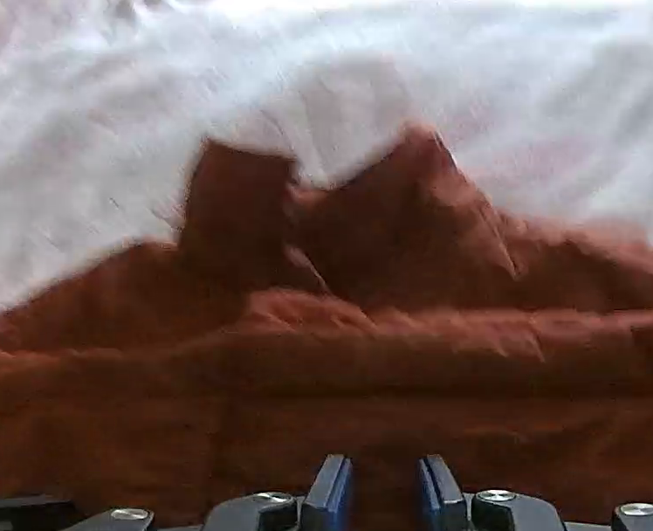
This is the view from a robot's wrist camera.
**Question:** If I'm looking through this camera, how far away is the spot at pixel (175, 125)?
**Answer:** 58.0 centimetres from the camera.

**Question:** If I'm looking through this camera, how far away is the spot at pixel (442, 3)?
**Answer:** 75.9 centimetres from the camera.

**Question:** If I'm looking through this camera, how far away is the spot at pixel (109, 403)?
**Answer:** 21.0 centimetres from the camera.

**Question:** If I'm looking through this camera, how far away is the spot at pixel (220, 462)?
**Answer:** 18.5 centimetres from the camera.

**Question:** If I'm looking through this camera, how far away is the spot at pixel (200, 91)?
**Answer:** 63.7 centimetres from the camera.

